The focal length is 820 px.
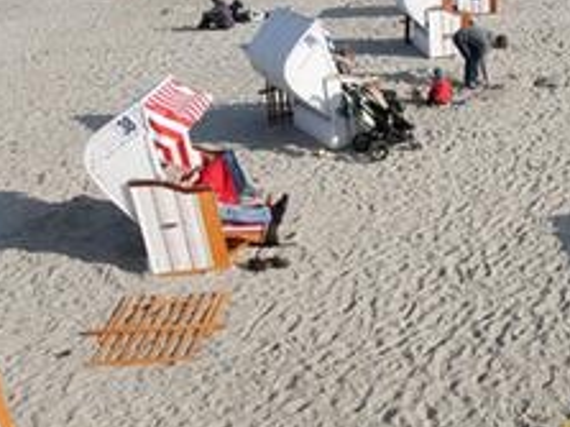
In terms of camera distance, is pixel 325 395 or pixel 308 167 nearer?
pixel 325 395

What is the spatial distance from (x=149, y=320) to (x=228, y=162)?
8.08 ft

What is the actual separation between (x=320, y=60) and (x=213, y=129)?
112 inches

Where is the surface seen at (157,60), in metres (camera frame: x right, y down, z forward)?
(-2.74, -3.57, 20.94)

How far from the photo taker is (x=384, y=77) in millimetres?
17168

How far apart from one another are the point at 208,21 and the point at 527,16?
847cm

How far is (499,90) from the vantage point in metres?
15.4

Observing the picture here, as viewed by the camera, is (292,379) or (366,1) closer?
(292,379)

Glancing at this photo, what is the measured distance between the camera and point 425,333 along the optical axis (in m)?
8.31

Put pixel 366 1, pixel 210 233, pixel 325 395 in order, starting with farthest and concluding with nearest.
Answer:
pixel 366 1 > pixel 210 233 > pixel 325 395

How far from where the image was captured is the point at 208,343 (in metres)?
8.93

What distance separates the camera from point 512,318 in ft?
27.1

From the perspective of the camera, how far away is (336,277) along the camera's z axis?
32.1ft

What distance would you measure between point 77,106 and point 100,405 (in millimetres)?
10794

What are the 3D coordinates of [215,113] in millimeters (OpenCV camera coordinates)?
(-1120, -1836, 16215)

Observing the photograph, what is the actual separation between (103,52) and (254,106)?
7.43m

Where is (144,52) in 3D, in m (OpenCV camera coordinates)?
(-3.14, -3.90, 21.87)

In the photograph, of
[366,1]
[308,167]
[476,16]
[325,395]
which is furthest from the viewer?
[366,1]

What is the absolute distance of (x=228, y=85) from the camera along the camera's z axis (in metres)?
18.0

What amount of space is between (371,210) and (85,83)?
1035 cm

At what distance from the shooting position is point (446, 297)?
8891mm

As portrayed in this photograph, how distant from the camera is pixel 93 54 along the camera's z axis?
2240cm
